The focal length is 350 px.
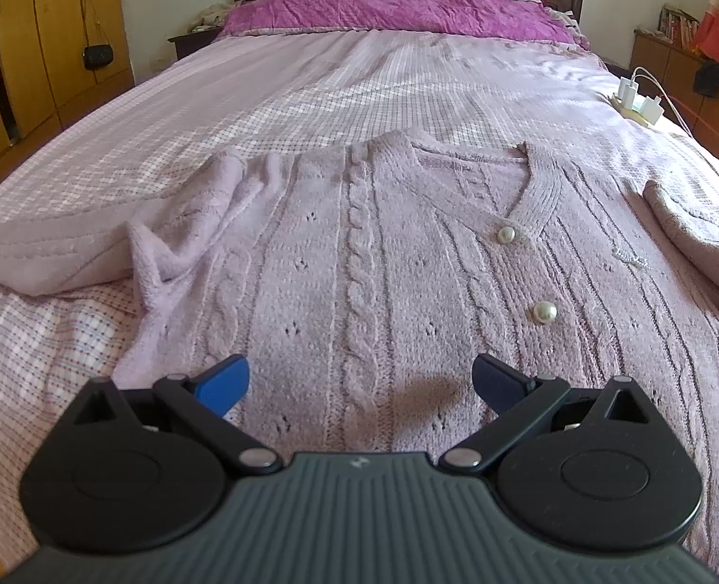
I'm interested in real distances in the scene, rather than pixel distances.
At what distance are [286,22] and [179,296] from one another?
4.677ft

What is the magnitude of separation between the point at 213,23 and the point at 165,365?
2061mm

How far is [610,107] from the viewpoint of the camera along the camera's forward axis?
0.58 meters

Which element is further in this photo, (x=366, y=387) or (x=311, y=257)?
(x=311, y=257)

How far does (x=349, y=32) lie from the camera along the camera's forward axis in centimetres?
105.6

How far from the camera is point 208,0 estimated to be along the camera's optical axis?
4.799 ft

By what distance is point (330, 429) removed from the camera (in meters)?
0.15

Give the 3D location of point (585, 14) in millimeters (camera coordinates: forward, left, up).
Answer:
(1313, -1437, 1717)

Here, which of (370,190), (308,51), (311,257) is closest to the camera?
(311,257)

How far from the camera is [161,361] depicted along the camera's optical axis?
0.16 metres

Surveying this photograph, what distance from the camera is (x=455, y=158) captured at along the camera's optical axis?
12.12 inches

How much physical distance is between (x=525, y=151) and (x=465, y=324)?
25.2 cm

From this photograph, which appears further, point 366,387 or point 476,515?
point 366,387

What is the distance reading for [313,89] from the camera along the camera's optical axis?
0.46 metres

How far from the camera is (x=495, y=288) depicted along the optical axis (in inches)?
7.98

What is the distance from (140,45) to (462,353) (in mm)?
2798

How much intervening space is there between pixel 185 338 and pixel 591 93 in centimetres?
100.4

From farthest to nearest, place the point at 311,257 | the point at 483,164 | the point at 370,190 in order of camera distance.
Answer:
the point at 483,164, the point at 370,190, the point at 311,257

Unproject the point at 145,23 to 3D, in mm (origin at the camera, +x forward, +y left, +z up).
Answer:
(1522, 1496, 1818)

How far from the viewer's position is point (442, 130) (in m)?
0.36

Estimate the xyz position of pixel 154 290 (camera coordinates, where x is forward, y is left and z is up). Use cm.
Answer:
(16.7, 11.1, -0.1)

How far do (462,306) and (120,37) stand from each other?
2.78 metres

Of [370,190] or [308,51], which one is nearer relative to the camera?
[370,190]
